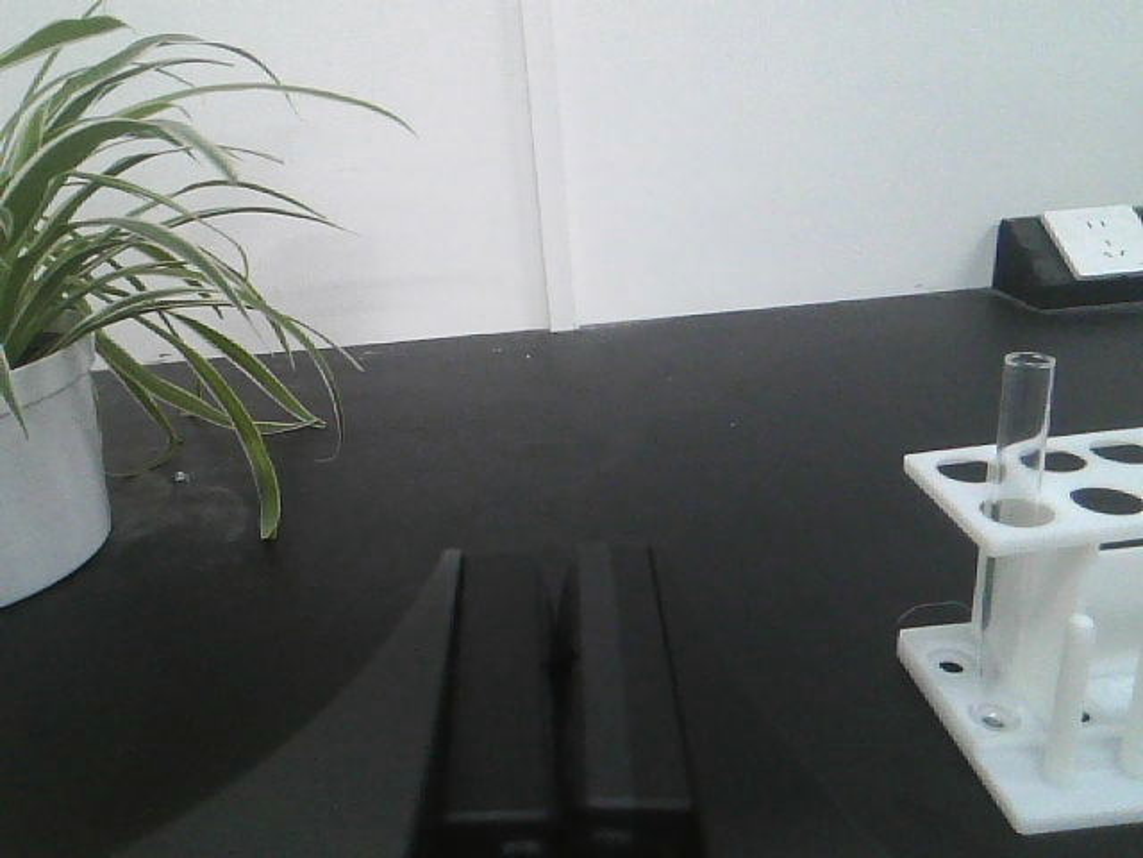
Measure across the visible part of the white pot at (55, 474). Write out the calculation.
True size ≈ 12.8 cm
Opposite edges: (55, 354), (55, 581)
Size in pixels = 581 - 354 = 227 px
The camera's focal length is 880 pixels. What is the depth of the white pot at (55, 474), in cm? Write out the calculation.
Distance = focal length · true size / size in pixels = 880 · 12.8 / 227 = 49.6 cm
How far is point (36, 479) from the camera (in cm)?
46.8
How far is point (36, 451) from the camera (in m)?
0.47
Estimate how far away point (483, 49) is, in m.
0.78
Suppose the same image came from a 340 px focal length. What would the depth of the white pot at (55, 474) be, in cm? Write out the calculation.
Distance = focal length · true size / size in pixels = 340 · 12.8 / 227 = 19.2 cm
